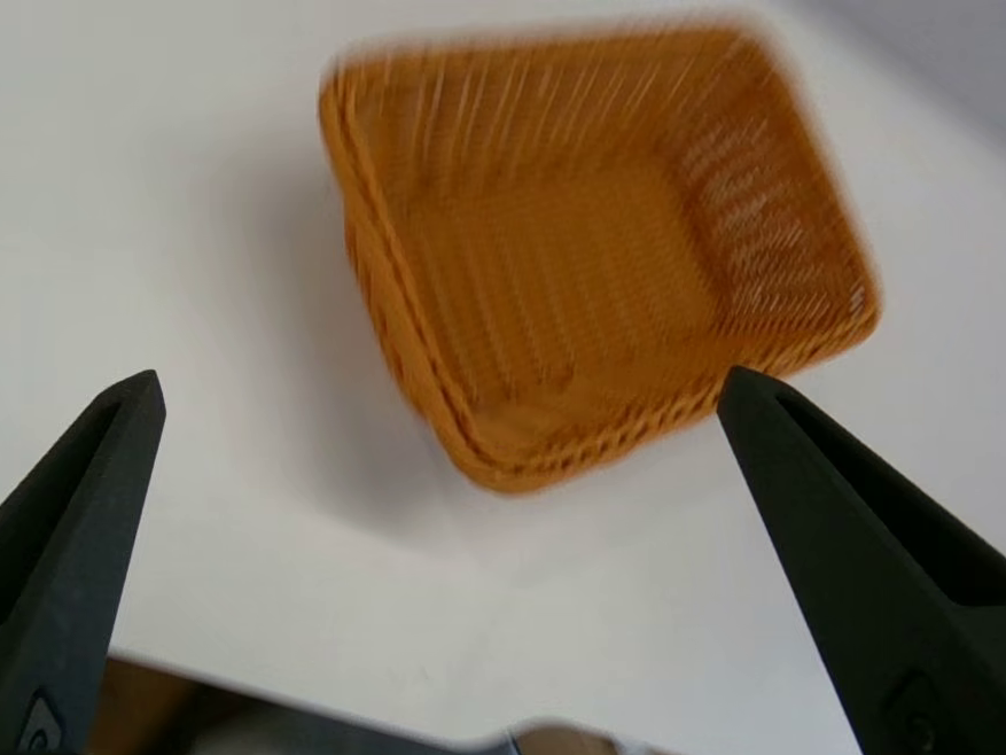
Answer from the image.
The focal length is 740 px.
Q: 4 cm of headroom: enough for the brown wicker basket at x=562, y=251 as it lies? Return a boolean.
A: false
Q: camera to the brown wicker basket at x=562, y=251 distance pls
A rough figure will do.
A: 41 cm
